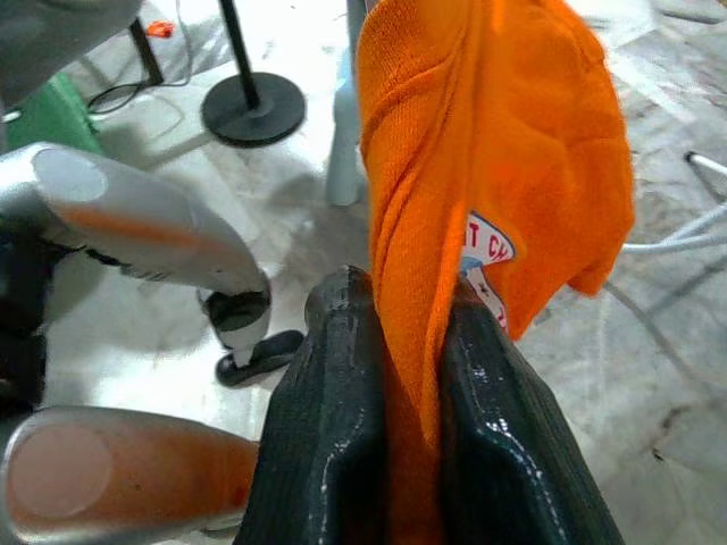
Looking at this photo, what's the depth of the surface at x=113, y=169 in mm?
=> I'd estimate 406 mm.
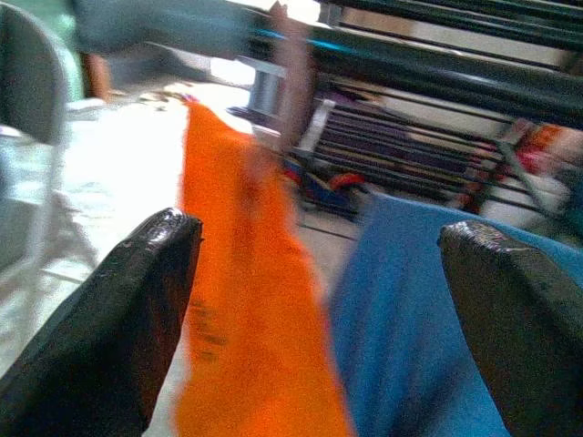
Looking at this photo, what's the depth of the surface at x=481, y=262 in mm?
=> I'd estimate 81 mm.
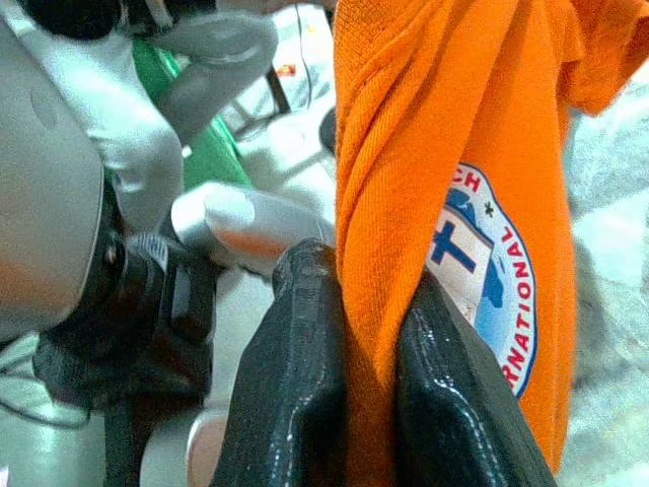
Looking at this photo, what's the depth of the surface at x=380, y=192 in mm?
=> I'd estimate 70 mm.
